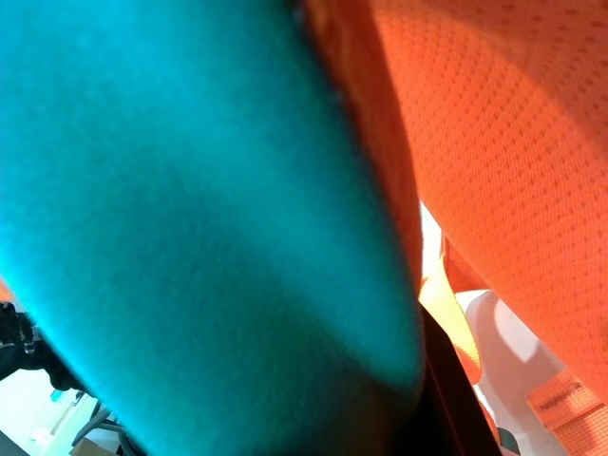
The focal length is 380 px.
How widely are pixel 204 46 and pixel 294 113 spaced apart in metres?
0.014

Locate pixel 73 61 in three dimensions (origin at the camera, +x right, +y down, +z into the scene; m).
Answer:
(-0.026, -0.019, 0.043)

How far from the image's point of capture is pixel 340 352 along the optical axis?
0.061 m

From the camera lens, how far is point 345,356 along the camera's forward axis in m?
0.061

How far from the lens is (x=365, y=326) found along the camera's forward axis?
0.198 feet

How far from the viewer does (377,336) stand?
0.061 metres

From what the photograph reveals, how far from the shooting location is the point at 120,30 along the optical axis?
0.142 ft

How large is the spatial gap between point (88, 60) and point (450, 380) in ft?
0.235

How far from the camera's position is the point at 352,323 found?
6.0 centimetres

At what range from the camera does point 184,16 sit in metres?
0.044

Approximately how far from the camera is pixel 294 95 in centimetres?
5.0

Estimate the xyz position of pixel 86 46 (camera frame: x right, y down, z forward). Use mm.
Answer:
(-25, -21, 43)

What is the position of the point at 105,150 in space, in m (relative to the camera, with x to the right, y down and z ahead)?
(-0.025, -0.010, 0.048)

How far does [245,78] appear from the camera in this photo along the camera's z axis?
48mm
